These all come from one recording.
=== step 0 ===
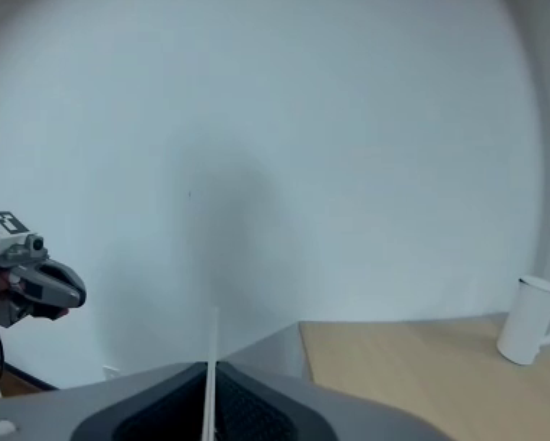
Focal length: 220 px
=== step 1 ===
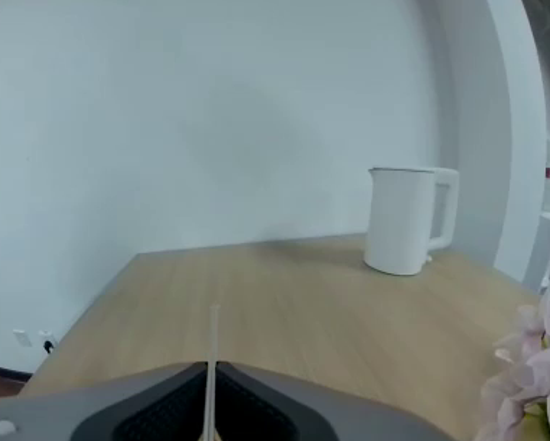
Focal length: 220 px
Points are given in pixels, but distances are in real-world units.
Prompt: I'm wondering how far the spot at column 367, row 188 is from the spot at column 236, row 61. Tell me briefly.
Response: Somewhere around 21.6 inches.

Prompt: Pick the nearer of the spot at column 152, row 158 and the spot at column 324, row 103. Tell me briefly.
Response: Pretty sure it's the spot at column 152, row 158.

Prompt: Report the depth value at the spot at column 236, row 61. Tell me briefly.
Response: About 22.1 inches from the camera.

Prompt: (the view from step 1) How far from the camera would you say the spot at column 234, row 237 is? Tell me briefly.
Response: Somewhere near 26.1 inches.

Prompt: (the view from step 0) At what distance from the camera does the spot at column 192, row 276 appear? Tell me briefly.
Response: The spot at column 192, row 276 sits about 24.7 inches away.

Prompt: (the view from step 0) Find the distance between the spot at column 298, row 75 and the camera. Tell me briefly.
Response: Depth: 23.6 inches.

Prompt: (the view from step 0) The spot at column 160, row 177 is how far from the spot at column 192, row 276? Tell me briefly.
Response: Around 12.9 inches.

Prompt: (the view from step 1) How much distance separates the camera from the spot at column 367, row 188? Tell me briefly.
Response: Somewhere near 29.1 inches.

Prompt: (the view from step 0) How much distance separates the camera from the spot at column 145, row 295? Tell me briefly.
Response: Close to 24.4 inches.

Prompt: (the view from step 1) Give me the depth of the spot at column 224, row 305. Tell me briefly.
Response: It's about 15.1 inches away.

